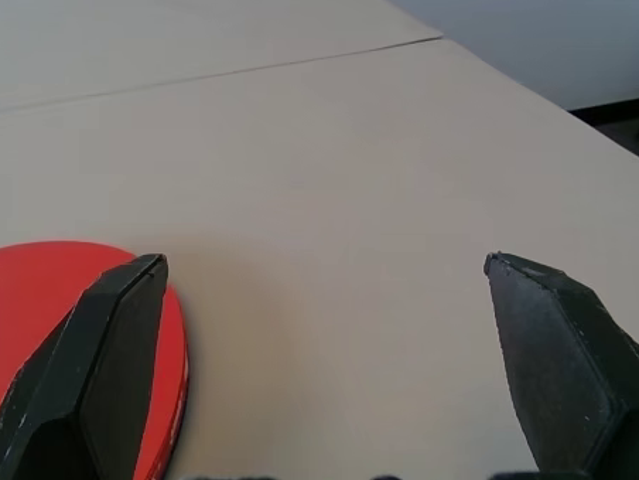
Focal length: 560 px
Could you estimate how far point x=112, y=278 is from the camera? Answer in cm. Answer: That's 10.5cm.
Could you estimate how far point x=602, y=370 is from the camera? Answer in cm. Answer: That's 8.3cm.
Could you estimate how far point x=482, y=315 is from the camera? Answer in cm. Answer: That's 19.8cm.
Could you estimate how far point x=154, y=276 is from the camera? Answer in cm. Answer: That's 11.3cm.
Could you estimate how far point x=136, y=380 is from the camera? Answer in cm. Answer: That's 9.9cm.
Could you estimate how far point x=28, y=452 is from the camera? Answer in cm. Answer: That's 6.9cm.
